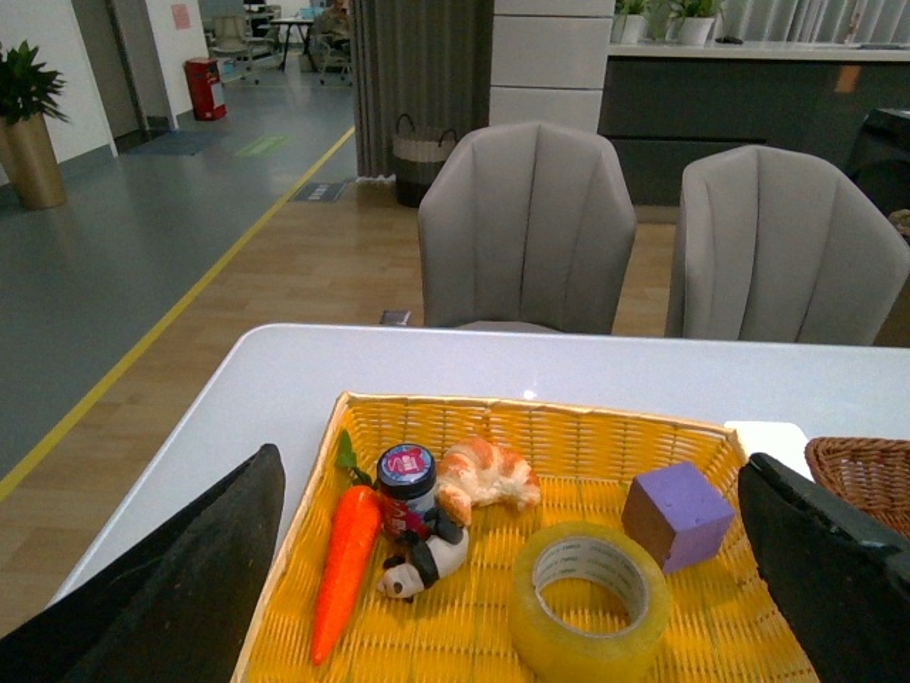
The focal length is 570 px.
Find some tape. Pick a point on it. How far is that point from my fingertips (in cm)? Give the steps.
Where the fingertips would meet: at (503, 468), depth ≈ 10.2 cm
Tape: at (569, 648), depth ≈ 35.7 cm
Ahead = object depth − fingertip depth = 35.7 − 10.2 = 25.5 cm
Right of the fingertips ≈ 6.4 cm
Down from the fingertips ≈ 16.8 cm
Total distance = √(ahead² + right² + down²) = √(25.5² + 6.4² + 16.8²) = 31.2 cm
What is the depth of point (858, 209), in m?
0.95
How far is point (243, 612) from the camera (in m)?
0.09
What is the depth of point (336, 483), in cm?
48.1
